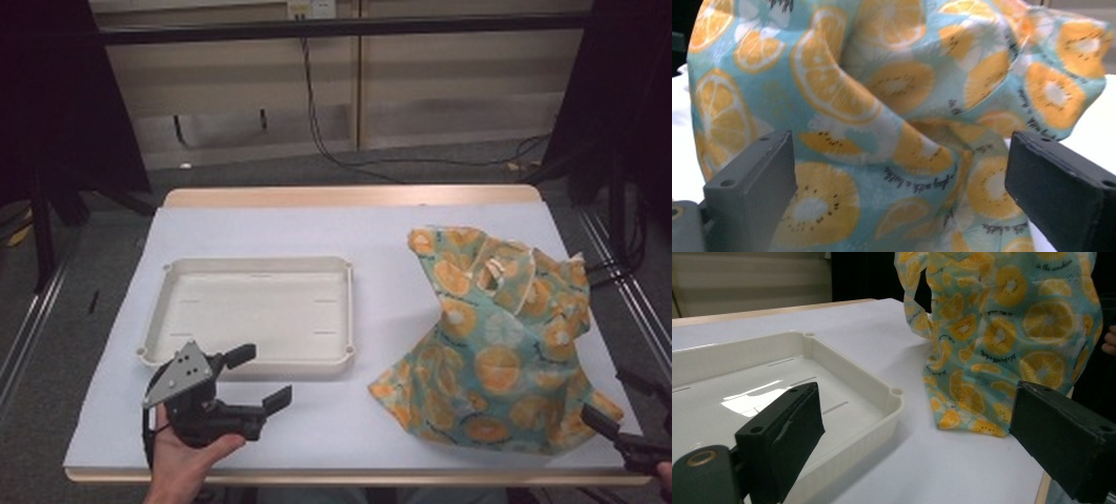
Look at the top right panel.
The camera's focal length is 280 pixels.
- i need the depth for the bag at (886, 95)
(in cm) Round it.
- 17 cm.
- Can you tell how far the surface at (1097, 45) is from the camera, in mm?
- 219 mm.
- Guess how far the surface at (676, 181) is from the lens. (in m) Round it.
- 0.28 m.
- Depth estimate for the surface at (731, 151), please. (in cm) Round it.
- 13 cm.
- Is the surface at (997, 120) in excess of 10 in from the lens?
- No.
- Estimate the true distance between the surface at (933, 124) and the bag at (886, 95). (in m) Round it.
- 0.04 m.
